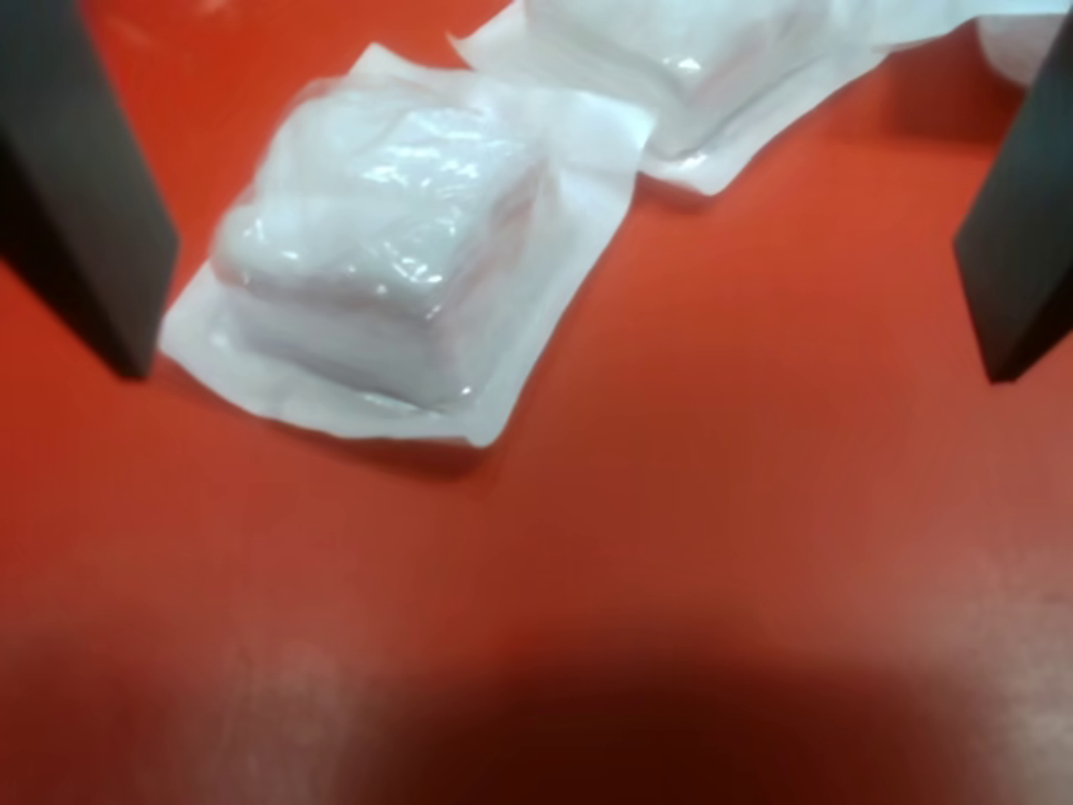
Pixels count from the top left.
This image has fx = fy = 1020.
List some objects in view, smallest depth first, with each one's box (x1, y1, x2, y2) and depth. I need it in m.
white gauze package: [163, 47, 654, 446], 0.167 m
white gauze package: [979, 15, 1065, 86], 0.191 m
white gauze package: [456, 0, 1070, 195], 0.198 m

